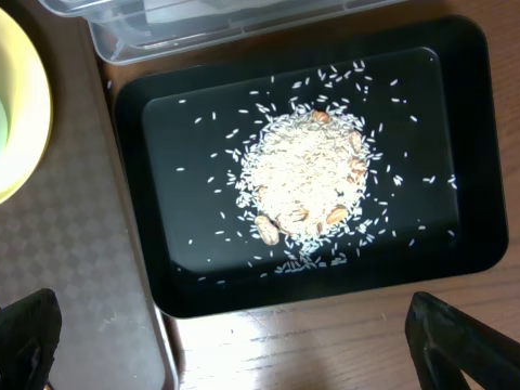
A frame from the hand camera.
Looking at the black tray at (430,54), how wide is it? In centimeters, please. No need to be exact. 20 centimeters.
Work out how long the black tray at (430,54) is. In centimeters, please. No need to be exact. 28 centimeters.
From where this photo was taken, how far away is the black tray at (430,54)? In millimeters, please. 280 millimeters.
